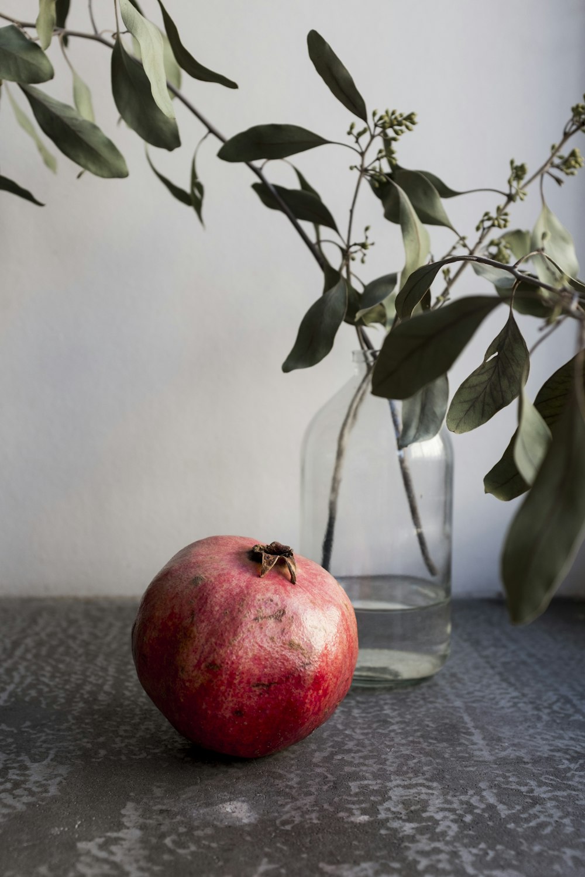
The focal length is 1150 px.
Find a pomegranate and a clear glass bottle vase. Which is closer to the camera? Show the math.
Pomegranate: at (245, 645), depth ~ 48.6 cm
Clear glass bottle vase: at (381, 530), depth ~ 61.9 cm
Comparison: 48.6 < 61.9
Closer: pomegranate
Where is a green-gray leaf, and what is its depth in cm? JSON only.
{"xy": [427, 345], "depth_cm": 43.4}
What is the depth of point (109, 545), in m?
0.77
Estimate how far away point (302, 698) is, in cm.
49.2
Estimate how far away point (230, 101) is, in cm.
74.7
